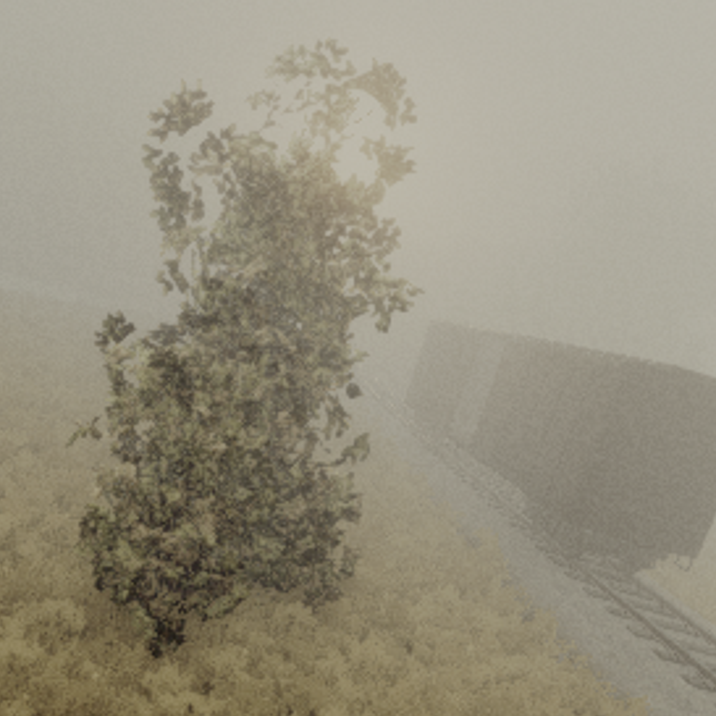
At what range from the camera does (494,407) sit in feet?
83.3

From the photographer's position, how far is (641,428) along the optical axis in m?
18.6

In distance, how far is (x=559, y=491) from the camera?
19.0 m

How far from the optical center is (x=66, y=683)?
7682mm

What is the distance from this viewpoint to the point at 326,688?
10.1m

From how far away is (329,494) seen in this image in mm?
13117

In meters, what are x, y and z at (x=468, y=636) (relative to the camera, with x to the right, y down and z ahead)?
(1.78, 4.51, 13.02)

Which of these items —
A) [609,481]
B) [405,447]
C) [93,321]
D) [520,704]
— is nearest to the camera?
[520,704]

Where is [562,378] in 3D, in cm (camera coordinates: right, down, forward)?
(501, 70, 2136)

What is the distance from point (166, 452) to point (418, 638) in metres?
5.52

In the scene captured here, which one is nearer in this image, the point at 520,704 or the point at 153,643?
the point at 153,643

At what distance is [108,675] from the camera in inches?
338

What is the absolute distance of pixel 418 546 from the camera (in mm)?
17797

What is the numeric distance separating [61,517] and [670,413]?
510 inches

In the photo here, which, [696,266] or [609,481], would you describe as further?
[696,266]

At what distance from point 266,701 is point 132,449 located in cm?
584

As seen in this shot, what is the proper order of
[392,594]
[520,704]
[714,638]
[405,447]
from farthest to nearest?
[405,447] → [714,638] → [392,594] → [520,704]

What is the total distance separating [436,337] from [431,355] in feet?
2.43

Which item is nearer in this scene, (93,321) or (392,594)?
(392,594)
